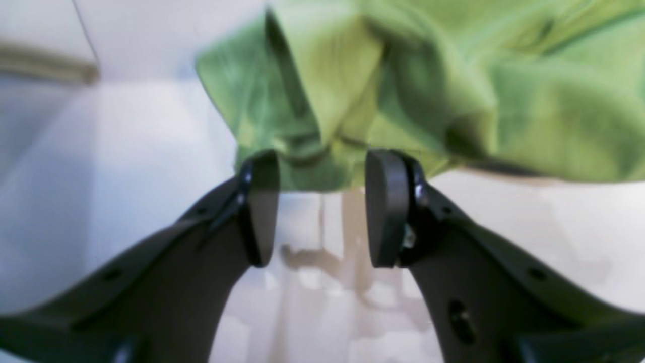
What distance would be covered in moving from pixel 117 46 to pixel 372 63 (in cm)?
15.4

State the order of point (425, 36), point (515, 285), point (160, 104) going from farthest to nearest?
point (160, 104) → point (425, 36) → point (515, 285)

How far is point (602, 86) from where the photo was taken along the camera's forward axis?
99mm

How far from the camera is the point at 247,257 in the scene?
0.319 feet

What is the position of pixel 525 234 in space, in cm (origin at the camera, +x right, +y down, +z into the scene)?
(10.6, 2.7, 14.6)

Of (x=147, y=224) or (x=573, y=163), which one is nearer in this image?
(x=573, y=163)

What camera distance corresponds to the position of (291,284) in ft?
0.546

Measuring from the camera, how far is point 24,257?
183mm

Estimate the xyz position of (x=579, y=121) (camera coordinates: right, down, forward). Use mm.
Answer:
(97, -24, 105)

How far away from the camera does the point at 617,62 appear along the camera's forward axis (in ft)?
0.385

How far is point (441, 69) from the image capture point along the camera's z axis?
0.318 ft

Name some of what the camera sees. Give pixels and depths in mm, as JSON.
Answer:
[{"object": "t-shirt", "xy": [453, 76], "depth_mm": 97}]

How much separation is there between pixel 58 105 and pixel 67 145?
0.025m

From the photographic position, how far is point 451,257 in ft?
0.249

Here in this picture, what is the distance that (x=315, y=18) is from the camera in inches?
3.33

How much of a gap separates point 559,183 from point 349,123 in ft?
0.374

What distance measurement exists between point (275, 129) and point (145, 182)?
10.0 centimetres
